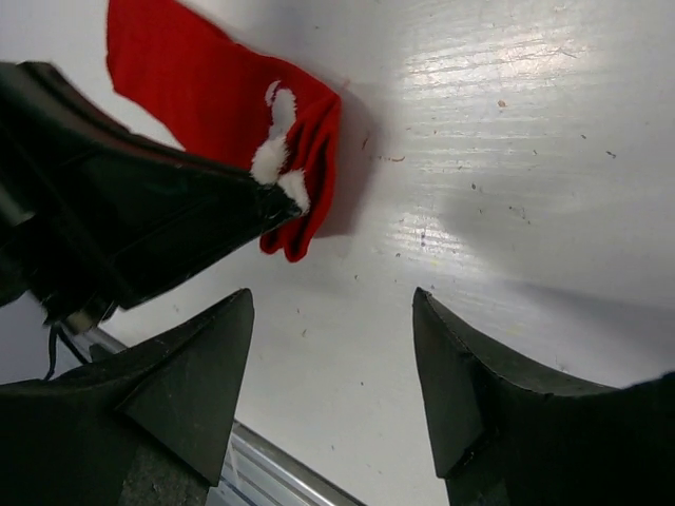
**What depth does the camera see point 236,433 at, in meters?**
Maybe 0.351 m.

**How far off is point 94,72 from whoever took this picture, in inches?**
I'd estimate 13.8 in.

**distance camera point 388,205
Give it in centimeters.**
Looks like 19.0 cm.

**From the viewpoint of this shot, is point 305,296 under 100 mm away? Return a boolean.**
False

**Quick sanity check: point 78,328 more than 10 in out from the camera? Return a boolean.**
False

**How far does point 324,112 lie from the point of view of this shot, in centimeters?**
It's 18.0 cm away.

